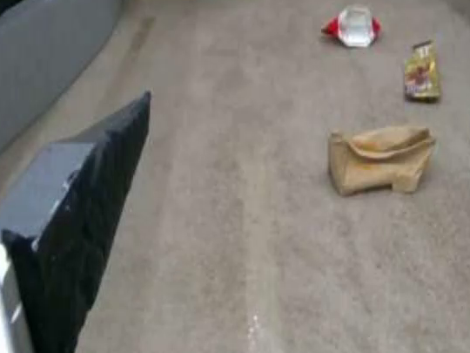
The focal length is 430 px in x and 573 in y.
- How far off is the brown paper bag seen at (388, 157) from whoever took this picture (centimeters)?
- Approximately 72.9 cm.
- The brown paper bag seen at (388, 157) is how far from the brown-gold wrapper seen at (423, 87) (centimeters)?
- I get 27.1 cm.
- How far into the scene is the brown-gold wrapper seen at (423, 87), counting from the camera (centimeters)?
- About 94.2 cm from the camera.
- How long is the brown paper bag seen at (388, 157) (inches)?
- It measures roughly 6.8 in.
